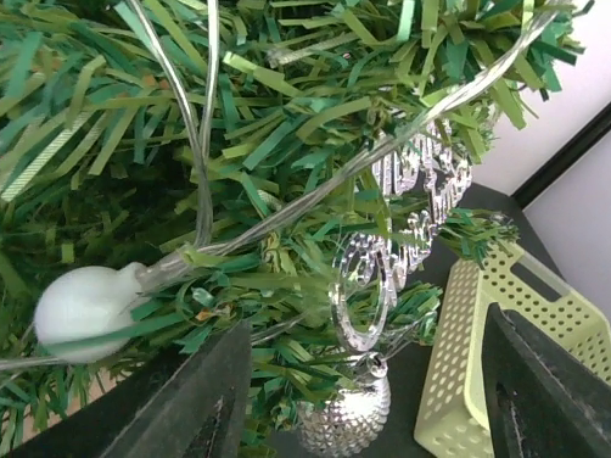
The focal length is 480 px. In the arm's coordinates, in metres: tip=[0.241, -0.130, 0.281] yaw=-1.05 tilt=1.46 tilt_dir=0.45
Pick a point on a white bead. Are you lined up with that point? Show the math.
White bead: at (89, 302)
Where the gripper would land if lowered vertically: (285, 411)
Offset right in the picture ≈ -0.049 m
Offset up in the picture ≈ -0.015 m (measured parallel to the ground, though from here the point appears above the landing spot)
Picture right, in the arm's axes = (cos(yaw), sin(yaw)) = (cos(-1.05), sin(-1.05)) = (0.498, -0.867)
Picture up, in the arm's axes = (-sin(yaw), cos(yaw)) = (0.867, 0.498)
Move = offset right × picture right + offset up × picture up = -0.049 × (0.498, -0.867) + (-0.015) × (0.867, 0.498) = (-0.037, 0.035) m
Goal = tip + move = (0.241, -0.130) + (-0.037, 0.035) = (0.204, -0.095) m
Length of the move = √((-0.037)² + 0.035²) = 0.051 m
Lined up (within 0.02 m)? 0.051 ≥ 0.02, so no
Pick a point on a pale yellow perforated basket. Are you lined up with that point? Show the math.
Pale yellow perforated basket: at (452, 428)
Where the gripper would land if lowered vertically: (285, 411)
Offset right in the picture ≈ 0.232 m
Offset up in the picture ≈ 0.149 m (measured parallel to the ground, though from here the point appears below the landing spot)
Picture right, in the arm's axes = (cos(yaw), sin(yaw)) = (cos(-1.05), sin(-1.05)) = (0.498, -0.867)
Picture up, in the arm's axes = (-sin(yaw), cos(yaw)) = (0.867, 0.498)
Move = offset right × picture right + offset up × picture up = 0.232 × (0.498, -0.867) + 0.149 × (0.867, 0.498) = (0.245, -0.127) m
Goal = tip + move = (0.241, -0.130) + (0.245, -0.127) = (0.486, -0.257) m
Length of the move = √(0.245² + (-0.127)²) = 0.276 m
Lined up (within 0.02 m)? 0.276 ≥ 0.02, so no
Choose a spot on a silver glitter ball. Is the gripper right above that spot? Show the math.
Silver glitter ball: at (341, 428)
Where the gripper would land if lowered vertically: (285, 411)
Offset right in the picture ≈ 0.055 m
Offset up in the picture ≈ 0.042 m (measured parallel to the ground, though from here the point appears below the landing spot)
Picture right, in the arm's axes = (cos(yaw), sin(yaw)) = (cos(-1.05), sin(-1.05)) = (0.498, -0.867)
Picture up, in the arm's axes = (-sin(yaw), cos(yaw)) = (0.867, 0.498)
Move = offset right × picture right + offset up × picture up = 0.055 × (0.498, -0.867) + 0.042 × (0.867, 0.498) = (0.064, -0.027) m
Goal = tip + move = (0.241, -0.130) + (0.064, -0.027) = (0.305, -0.157) m
Length of the move = √(0.064² + (-0.027)²) = 0.069 m
Lined up (within 0.02 m)? 0.069 ≥ 0.02, so no
